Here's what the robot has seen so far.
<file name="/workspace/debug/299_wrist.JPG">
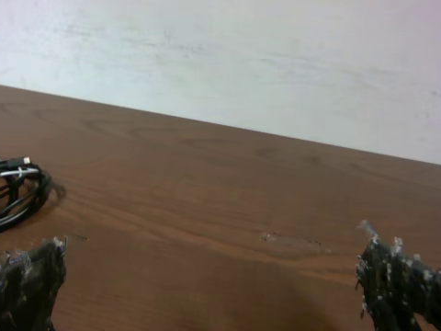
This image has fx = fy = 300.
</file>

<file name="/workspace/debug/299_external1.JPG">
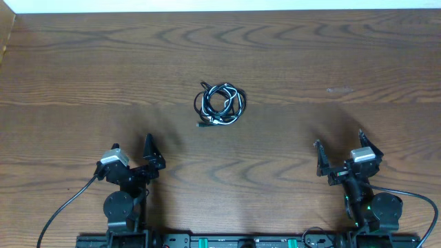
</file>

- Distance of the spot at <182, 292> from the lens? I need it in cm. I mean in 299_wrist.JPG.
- Around 27.8 centimeters.
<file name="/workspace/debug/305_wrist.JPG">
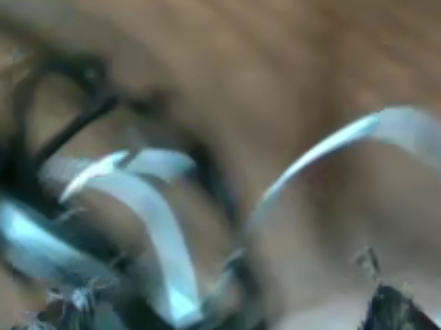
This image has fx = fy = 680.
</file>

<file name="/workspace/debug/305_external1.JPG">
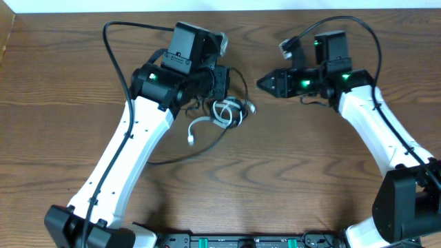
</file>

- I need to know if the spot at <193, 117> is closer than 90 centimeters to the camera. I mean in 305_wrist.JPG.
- yes
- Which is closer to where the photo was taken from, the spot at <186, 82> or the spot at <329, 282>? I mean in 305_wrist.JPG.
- The spot at <329, 282> is closer to the camera.
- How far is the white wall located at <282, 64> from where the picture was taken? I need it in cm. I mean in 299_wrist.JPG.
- Maybe 55.4 centimeters.
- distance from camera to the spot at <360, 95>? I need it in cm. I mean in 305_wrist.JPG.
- Roughly 29.1 centimeters.
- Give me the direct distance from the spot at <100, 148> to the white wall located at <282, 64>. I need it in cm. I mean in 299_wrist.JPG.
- Approximately 35.7 centimeters.
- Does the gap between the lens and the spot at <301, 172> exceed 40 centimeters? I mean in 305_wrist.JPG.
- no
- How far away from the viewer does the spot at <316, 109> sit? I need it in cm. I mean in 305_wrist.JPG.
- 30.5 centimeters, roughly.
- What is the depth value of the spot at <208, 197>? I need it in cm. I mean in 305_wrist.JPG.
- Roughly 34.0 centimeters.
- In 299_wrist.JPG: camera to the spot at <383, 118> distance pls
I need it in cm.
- Roughly 57.4 centimeters from the viewpoint.
